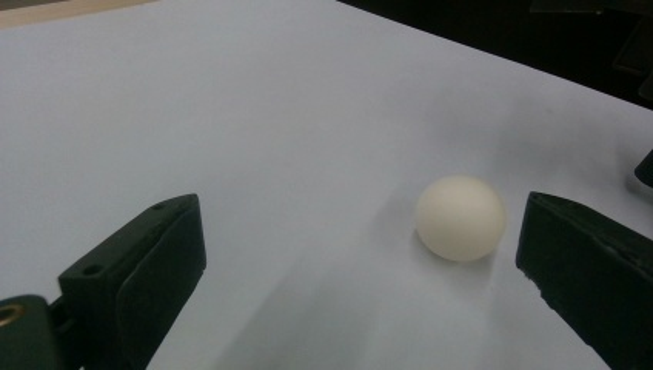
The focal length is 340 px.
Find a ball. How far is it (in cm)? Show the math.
Position in the image: (461, 216)
Edges: (415, 218), (505, 218)
Apparent size = 505 - 415 = 90 px
Physical size ~ 4.0 cm
Distance = focal length * physical size / apparent size = 340 * 4.0 / 90 = 15.1 cm
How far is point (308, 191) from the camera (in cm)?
18.8
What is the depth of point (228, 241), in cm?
15.9
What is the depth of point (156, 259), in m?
0.066
